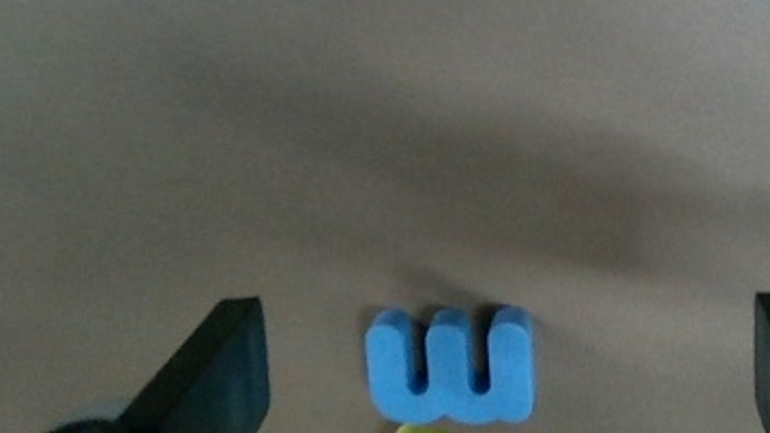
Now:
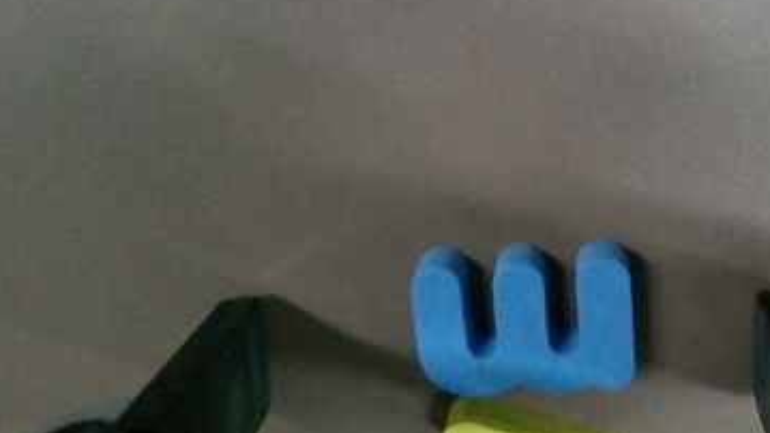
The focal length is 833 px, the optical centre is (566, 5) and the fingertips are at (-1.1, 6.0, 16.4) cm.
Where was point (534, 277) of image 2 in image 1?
[457, 335]
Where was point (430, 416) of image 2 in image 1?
out of view
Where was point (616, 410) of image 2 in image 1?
out of view
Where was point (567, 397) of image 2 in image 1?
[481, 427]
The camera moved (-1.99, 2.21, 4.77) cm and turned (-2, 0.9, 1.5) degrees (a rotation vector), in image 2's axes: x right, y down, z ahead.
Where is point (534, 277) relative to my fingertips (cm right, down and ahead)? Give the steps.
Match in image 1: (457, 335)
Lens distortion: small
With the camera's turn undone = (457, 335) rotated by (2, -0.9, -1.5) degrees = (453, 305)
Shift in x = 453 - 534 = -81 px
Pixels from centre = 453 - 566 = -113 px
Depth = (focal length × move right - pixels from centre × move ahead) / shift = (833 × (-1.99) - (-113) × 4.77) / (-81) = (-1657.67 - (-539.01)) / (-81) = -1118.66 / (-81) = 13.8 cm
Right of the camera = (x - centre x) × depth / focal length = (534 - 566) × 13.8 / 833 = -0.5 cm
Down from the camera = (y - centre y) × depth / focal length = (277 - 5) × 13.8 / 833 = 4.5 cm
Offset = (right, down, depth) - fingertips = (-0.5, 4.5, 13.8) - (-1.1, 6.0, 16.4) = (0.6, -1.5, -2.6) cm
Would closing now pinch that exact spot? maybe
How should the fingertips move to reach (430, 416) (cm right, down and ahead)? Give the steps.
Match in image 1: out of view, so can't triangulate
Depth ≈ 14.9 cm
Right of the camera = (x - centre x) × depth / focal length = (430 - 566) × 14.9 / 833 = -2.4 cm
Down from the camera = (y - centre y) × depth / focal length = (416 - 5) × 14.9 / 833 = 7.4 cm
Offset = (right, down, depth) - fingertips = (-2.4, 7.4, 14.9) - (-1.1, 6.0, 16.4) = (-1.3, 1.4, -1.5) cm
Would closing now pinch that exact spot? maybe
